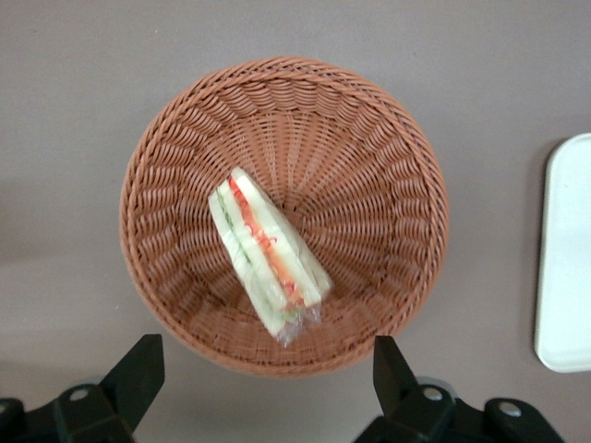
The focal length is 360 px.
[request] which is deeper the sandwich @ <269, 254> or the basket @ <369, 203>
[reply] The basket.
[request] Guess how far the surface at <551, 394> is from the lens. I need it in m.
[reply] 0.426 metres.
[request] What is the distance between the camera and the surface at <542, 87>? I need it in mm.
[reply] 346 millimetres.
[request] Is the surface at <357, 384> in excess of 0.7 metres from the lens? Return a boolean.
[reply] False
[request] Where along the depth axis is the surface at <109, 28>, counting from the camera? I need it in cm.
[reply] 32.9 centimetres.
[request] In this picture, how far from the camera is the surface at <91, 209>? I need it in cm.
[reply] 36.7 centimetres.
